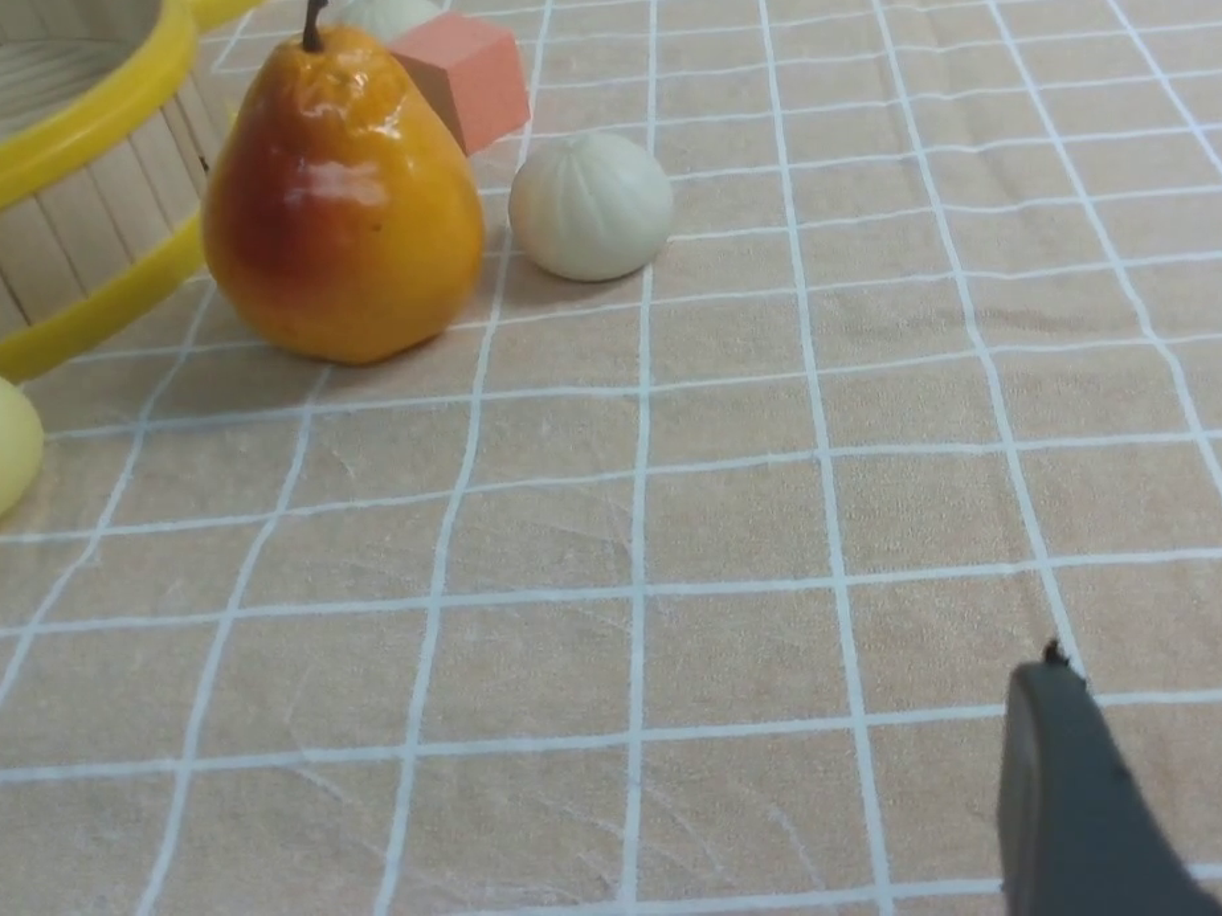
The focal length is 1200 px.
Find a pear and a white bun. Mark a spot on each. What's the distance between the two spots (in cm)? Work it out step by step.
Pear: pixel (339, 203), depth ≈ 30.8 cm
White bun: pixel (592, 205), depth ≈ 35.7 cm
Offset in the image plane ≈ 6.1 cm
Depth offset = 35.7 - 30.8 = 4.9 cm
Distance = sqrt(offset in the image plane^2 + depth offset^2) = sqrt(6.1^2 + 4.9^2) = 7.8 cm
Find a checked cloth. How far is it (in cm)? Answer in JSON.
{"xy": [895, 362], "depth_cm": 33.2}
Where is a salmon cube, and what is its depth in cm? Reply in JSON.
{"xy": [464, 74], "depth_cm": 41.9}
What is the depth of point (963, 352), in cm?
33.2
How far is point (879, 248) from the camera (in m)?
0.373
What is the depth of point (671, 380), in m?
0.336
